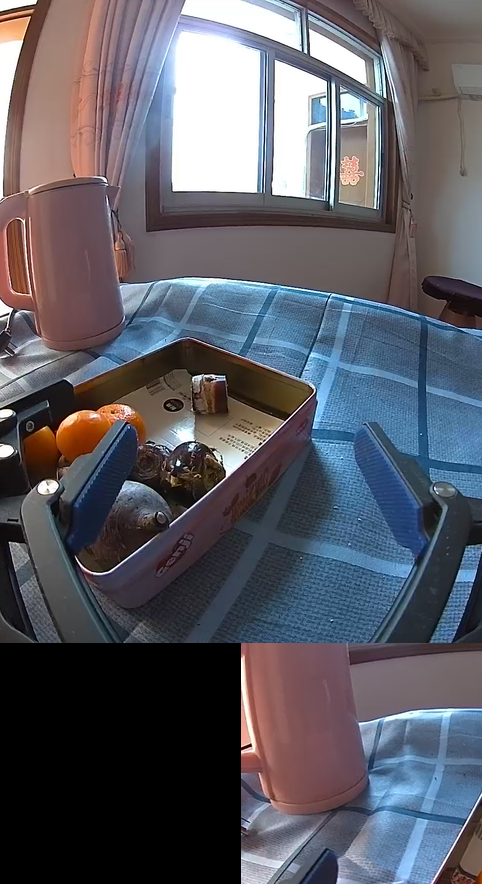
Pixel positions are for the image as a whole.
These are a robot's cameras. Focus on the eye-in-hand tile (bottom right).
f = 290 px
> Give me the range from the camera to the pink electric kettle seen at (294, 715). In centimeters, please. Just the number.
29.5
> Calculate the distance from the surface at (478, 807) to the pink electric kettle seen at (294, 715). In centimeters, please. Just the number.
20.4
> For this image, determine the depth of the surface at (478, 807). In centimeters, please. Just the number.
20.8
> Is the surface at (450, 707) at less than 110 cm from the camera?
nope
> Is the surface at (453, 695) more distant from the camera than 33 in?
yep
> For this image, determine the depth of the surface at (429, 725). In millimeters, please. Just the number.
392
